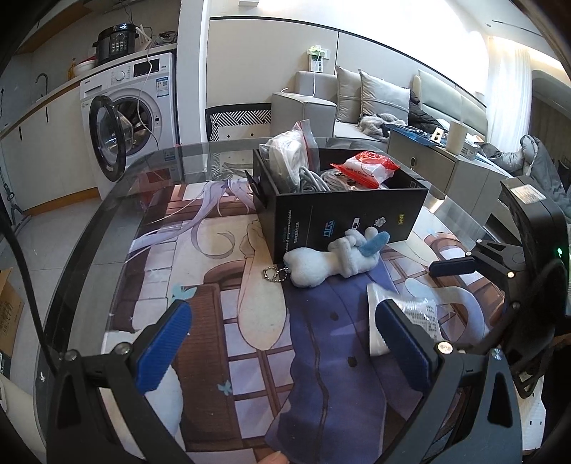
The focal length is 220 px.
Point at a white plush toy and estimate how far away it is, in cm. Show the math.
Location: (353, 253)
Edge pixels: (334, 240), (346, 277)
Size in the image = √((346 − 334)² + (277 − 240)²) = 39 px
Real size ≈ 3.5 cm
Depth = focal length × real size ÷ size in the image = 220 × 3.5 ÷ 39 = 19.7 cm
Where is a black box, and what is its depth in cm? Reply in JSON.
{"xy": [312, 220], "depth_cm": 18.5}
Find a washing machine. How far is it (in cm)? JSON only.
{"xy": [121, 134], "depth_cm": 66.6}
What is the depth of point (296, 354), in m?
0.140
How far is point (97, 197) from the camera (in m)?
1.111
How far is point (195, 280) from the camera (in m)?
0.185
